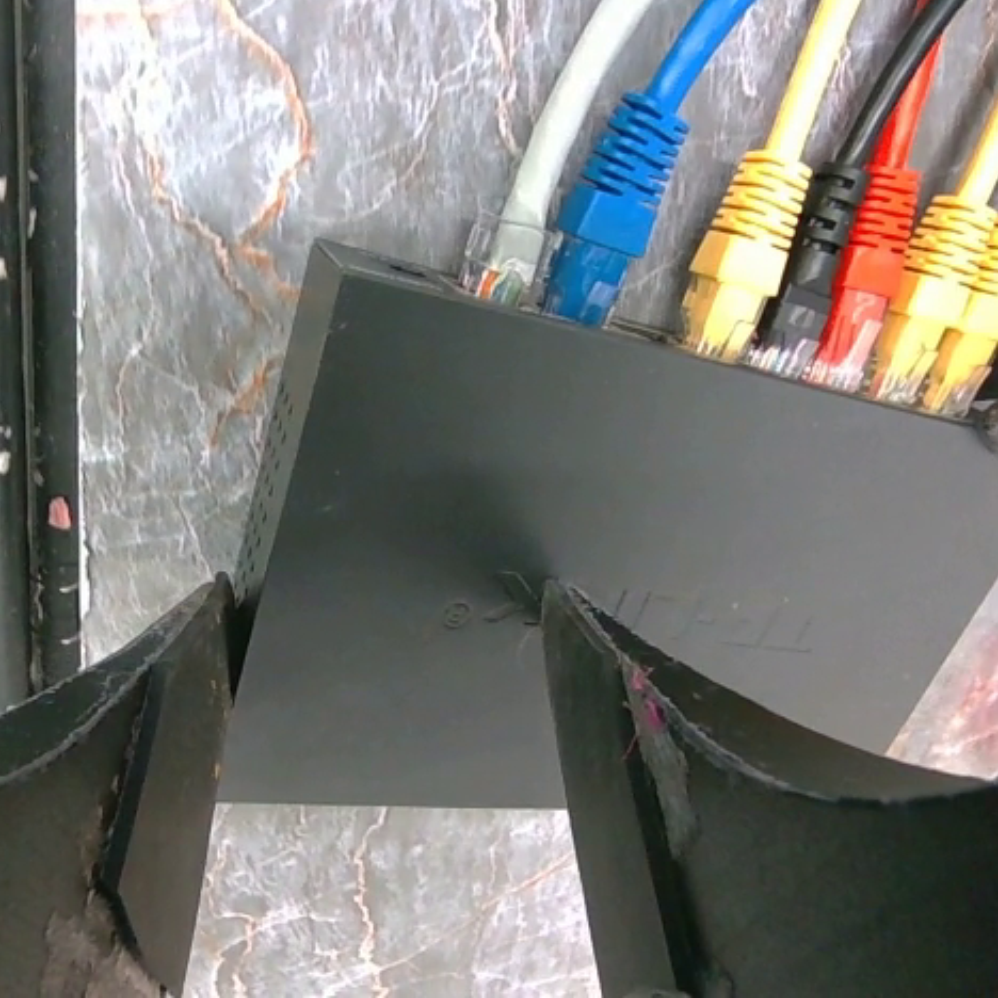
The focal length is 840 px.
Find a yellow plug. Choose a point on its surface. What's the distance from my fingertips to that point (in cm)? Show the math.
Where the fingertips would meet: pixel (390, 604), depth: about 14.9 cm
Yellow plug: pixel (743, 250), depth: about 14.3 cm
Forward = object depth - fingertip depth = 14.3 - 14.9 = -0.6 cm
Right of the fingertips: about 6.1 cm
Down from the fingertips: about -6.2 cm
Distance = sqrt(forward^2 + right^2 + down^2) = sqrt((-0.6)^2 + 6.1^2 + (-6.2)^2) = 8.7 cm
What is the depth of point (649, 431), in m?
0.141
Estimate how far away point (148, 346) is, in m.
0.139
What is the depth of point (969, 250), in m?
0.152
